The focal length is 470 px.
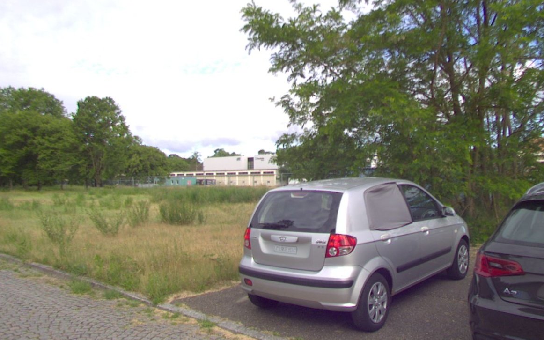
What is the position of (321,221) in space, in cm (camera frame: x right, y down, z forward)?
(54, 53, 499)

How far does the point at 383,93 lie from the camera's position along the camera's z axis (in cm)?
863

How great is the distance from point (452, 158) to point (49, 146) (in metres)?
64.2

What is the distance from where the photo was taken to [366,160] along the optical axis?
8.17 m

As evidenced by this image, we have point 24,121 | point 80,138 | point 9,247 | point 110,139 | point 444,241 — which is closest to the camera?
point 444,241

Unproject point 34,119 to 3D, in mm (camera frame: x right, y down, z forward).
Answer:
(-33126, -6843, 67067)

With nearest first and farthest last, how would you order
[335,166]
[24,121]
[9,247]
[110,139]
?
1. [335,166]
2. [9,247]
3. [110,139]
4. [24,121]

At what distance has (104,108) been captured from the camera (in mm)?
56455

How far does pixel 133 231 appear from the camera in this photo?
527 inches

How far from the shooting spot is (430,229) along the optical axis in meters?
5.52

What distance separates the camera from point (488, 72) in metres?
9.59

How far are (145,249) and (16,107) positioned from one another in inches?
3120

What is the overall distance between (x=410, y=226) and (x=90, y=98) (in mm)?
57075

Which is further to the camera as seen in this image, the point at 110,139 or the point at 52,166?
the point at 52,166

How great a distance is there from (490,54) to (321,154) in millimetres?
3887

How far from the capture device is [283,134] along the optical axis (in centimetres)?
1131

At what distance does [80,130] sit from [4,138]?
18.0 meters

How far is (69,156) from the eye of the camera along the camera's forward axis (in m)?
55.9

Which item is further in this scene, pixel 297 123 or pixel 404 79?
pixel 297 123

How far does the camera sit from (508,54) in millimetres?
8125

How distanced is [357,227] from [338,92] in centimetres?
425

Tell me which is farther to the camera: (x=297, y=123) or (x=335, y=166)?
(x=297, y=123)

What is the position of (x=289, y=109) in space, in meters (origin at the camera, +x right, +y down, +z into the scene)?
(0.46, -1.51, 12.07)
